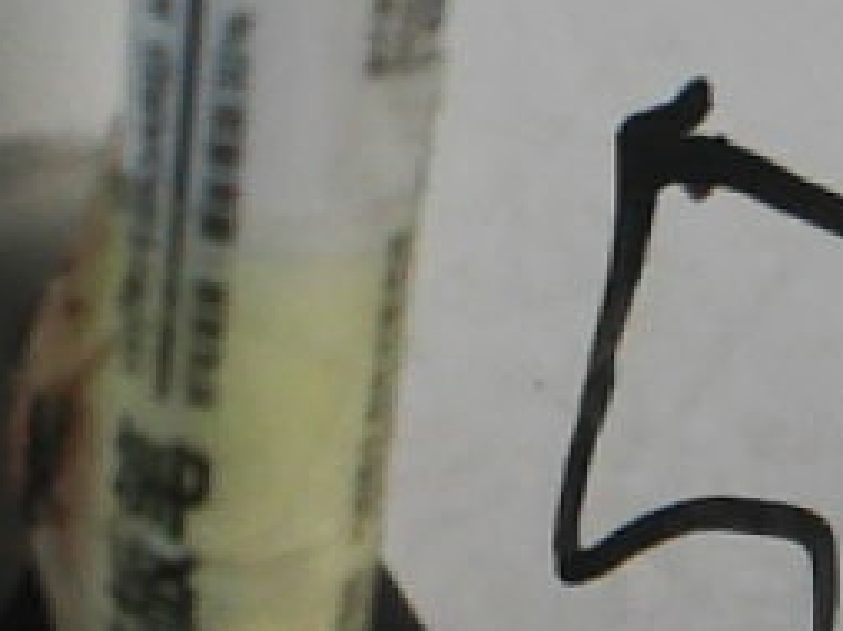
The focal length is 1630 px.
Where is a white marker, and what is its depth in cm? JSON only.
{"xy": [220, 330], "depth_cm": 7.5}
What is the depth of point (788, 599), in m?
0.155
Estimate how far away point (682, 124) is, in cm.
11.9
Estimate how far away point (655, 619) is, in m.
0.143
